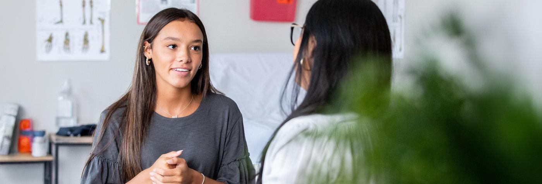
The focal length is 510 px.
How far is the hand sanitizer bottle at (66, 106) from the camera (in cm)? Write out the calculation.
Endpoints: (66, 79), (66, 126)
Physical size ≈ 28.2 cm
Size in the image = 126 − 79 = 47 px
Distance = focal length × physical size / size in the image = 510 × 28.2 / 47 = 306.0 cm
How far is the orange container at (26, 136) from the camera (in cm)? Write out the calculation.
Endpoints: (26, 118), (24, 153)
Physical size ≈ 20.1 cm
Size in the image = √((26 − 24)² + (153 − 118)²) = 35 px
Distance = focal length × physical size / size in the image = 510 × 20.1 / 35 = 292.9 cm
